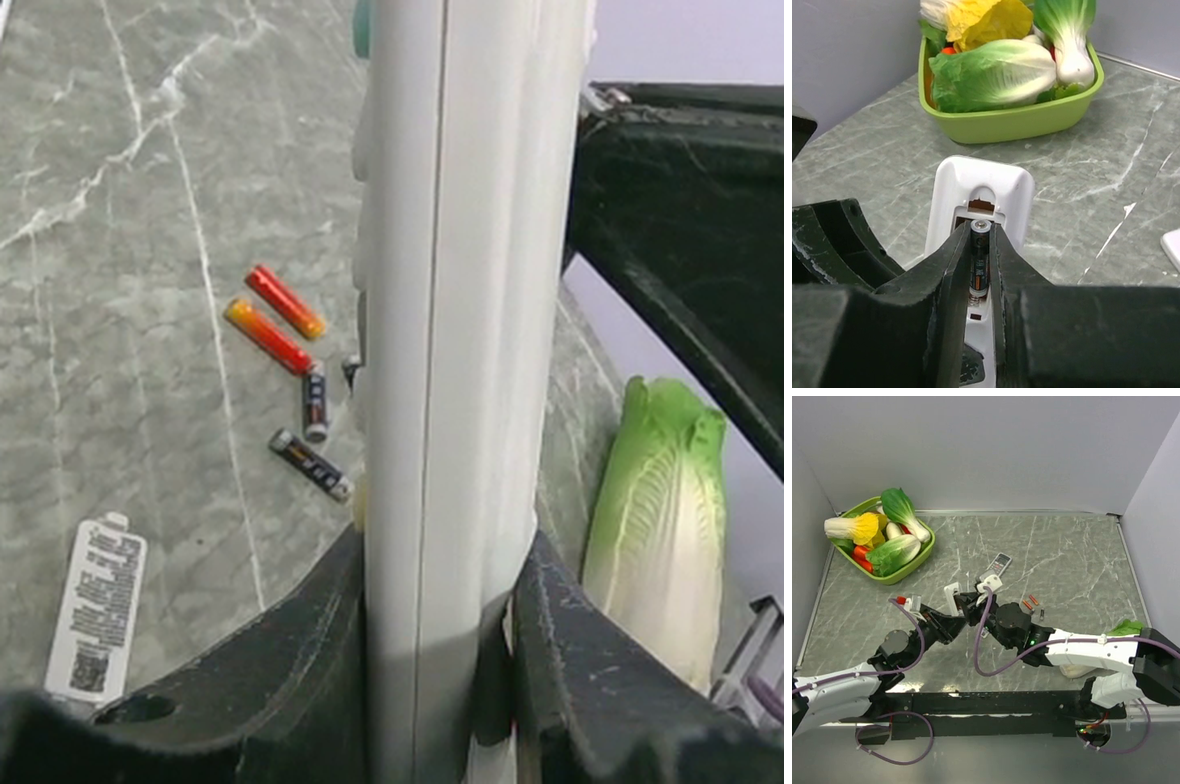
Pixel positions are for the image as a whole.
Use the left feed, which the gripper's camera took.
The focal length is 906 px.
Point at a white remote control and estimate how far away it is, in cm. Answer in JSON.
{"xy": [451, 342], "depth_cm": 8.8}
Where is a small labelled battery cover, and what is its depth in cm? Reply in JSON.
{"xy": [97, 607], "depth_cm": 27.9}
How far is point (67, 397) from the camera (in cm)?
31.3
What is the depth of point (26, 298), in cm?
31.9
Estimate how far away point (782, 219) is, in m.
0.100
